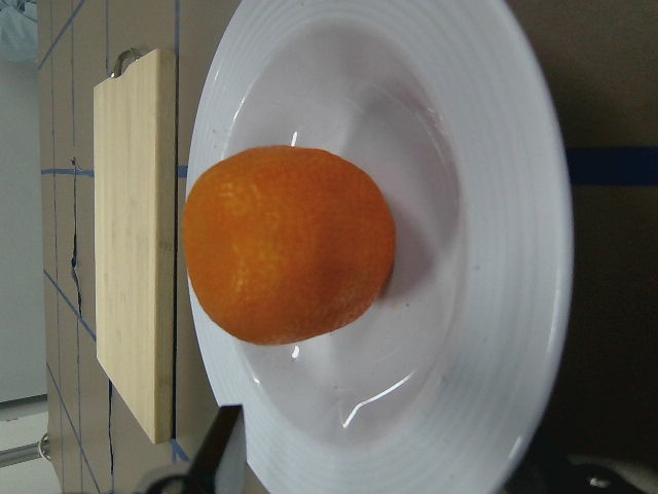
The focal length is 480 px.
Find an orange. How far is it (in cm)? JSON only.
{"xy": [289, 228], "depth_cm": 14.2}
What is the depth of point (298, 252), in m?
0.143
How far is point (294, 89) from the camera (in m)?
0.205
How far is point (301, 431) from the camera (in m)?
0.201
